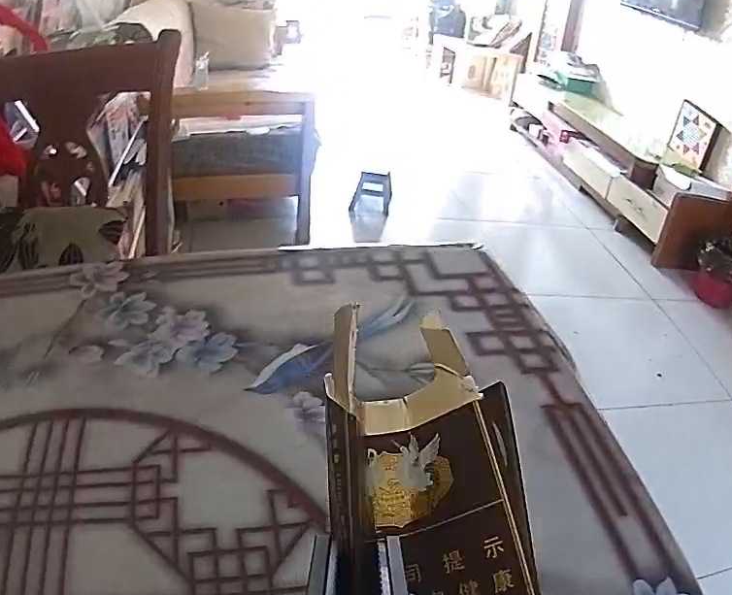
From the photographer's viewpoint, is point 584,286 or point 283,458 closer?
point 283,458

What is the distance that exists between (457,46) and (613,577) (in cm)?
464.7

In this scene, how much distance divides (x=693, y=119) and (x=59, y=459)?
120.00 inches

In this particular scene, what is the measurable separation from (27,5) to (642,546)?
5.207 feet

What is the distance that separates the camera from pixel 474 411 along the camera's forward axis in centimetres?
13.5

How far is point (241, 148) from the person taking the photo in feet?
6.842

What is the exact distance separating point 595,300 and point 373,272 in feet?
5.615

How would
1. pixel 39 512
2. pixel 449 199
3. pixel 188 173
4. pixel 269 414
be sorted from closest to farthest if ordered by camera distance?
pixel 39 512 → pixel 269 414 → pixel 188 173 → pixel 449 199

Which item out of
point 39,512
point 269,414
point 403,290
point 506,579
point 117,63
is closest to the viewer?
point 506,579

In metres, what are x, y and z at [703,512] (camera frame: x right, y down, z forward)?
(0.899, 0.525, 1.320)

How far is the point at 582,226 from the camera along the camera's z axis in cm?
269.8

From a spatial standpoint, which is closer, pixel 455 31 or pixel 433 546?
pixel 433 546

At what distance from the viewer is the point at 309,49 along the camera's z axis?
489.9cm

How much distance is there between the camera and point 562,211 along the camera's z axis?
9.230 ft

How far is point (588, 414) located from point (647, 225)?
235.0 centimetres

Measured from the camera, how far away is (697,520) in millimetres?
1293

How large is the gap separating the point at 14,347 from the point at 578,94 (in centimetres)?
365.4

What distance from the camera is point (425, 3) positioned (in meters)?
4.716

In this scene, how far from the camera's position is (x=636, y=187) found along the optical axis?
101.29 inches

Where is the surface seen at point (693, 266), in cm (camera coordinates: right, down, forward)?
(149.3, -20.1, 245.6)

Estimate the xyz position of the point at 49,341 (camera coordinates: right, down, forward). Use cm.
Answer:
(-29.7, 3.1, 50.8)

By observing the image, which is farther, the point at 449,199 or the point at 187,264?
the point at 449,199

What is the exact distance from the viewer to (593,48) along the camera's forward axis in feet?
11.312
